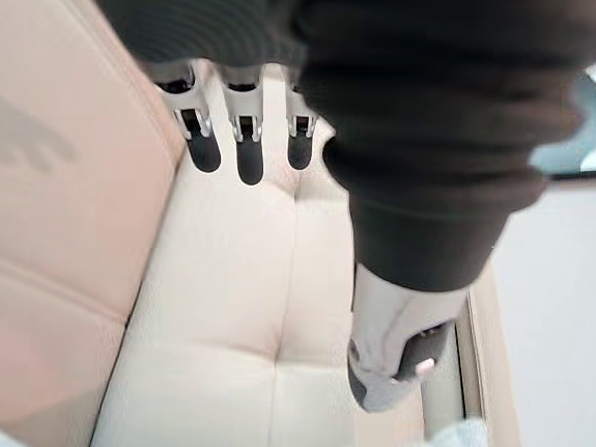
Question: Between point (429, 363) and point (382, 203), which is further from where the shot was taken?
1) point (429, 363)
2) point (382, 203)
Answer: 1

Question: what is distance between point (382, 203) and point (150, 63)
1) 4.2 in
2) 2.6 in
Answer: 2

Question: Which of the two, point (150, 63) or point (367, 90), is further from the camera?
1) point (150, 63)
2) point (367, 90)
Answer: 1

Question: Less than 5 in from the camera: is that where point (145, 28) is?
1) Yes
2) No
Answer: 1

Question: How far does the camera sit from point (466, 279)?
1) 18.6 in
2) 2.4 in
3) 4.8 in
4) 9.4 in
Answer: 2

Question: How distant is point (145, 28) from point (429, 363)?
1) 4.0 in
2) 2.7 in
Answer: 1

